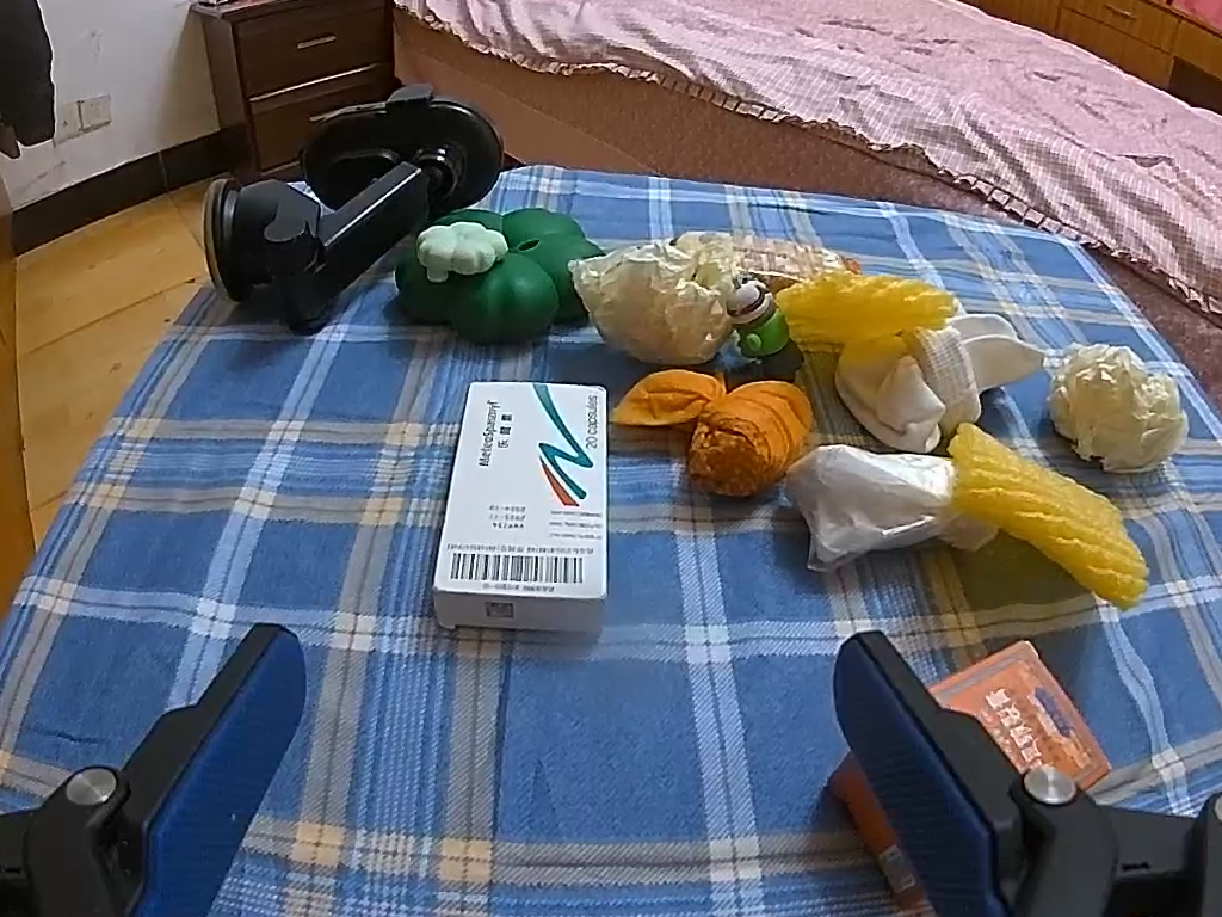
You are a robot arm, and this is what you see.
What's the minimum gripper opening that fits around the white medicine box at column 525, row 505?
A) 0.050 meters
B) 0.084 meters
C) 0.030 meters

A)

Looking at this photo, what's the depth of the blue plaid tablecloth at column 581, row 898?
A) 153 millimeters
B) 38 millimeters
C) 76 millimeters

A)

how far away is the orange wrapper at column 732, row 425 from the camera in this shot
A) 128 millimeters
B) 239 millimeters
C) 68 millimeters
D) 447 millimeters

B)

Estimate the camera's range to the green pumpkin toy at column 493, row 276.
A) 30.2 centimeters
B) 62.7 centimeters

A)

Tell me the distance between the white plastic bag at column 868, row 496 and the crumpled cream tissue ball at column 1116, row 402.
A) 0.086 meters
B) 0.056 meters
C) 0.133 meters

C)

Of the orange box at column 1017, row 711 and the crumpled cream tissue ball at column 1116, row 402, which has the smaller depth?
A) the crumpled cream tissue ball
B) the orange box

B)

